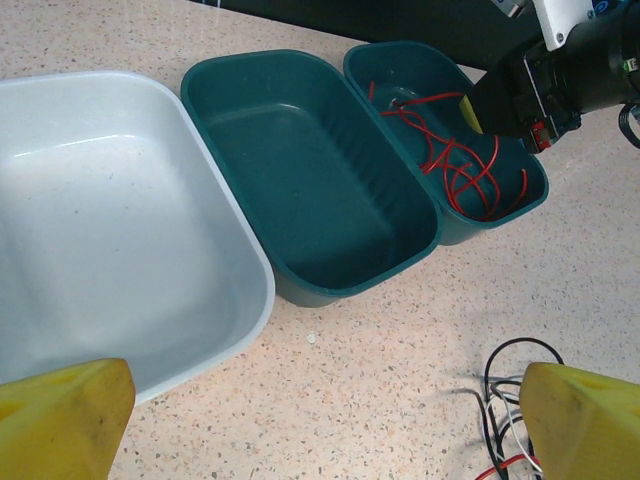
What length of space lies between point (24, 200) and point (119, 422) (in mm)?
286

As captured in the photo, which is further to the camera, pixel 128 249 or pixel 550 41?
pixel 128 249

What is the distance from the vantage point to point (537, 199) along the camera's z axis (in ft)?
1.277

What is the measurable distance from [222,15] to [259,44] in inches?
2.43

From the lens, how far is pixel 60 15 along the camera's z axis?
40.2 centimetres

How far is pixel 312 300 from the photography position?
0.951ft

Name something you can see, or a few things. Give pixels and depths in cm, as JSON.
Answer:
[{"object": "white tray", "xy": [100, 200], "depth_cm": 31.7}]

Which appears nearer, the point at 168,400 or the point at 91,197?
the point at 168,400

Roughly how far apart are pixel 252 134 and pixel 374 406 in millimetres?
279

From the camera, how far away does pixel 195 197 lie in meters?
0.329

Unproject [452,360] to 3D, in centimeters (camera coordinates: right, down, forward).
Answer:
(11.9, 10.9, 34.8)

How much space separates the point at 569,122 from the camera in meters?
0.269

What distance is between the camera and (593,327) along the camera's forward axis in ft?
1.377

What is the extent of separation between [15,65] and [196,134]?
0.211 m

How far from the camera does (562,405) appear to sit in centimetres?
7.8

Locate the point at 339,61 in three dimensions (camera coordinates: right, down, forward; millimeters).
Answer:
(26, -234, 509)

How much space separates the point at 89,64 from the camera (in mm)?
384

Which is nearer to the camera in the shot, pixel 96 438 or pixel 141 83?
pixel 96 438
